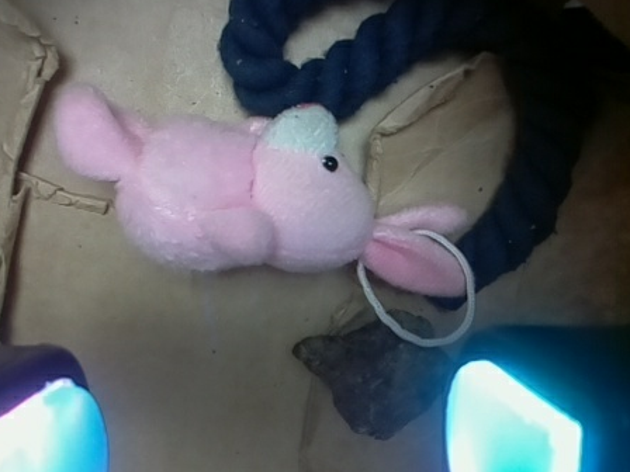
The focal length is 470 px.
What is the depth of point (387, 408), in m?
0.12
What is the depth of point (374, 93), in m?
0.13
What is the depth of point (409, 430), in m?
0.14
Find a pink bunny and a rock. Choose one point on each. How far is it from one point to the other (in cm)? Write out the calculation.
Pink bunny: at (232, 197), depth ≈ 10.3 cm
Rock: at (373, 378), depth ≈ 11.4 cm
Offset across the image ≈ 5.6 cm
Depth offset = 11.4 - 10.3 = 1.1 cm
Distance = sqrt(offset across the image^2 + depth offset^2) = sqrt(5.6^2 + 1.1^2) = 5.7 cm
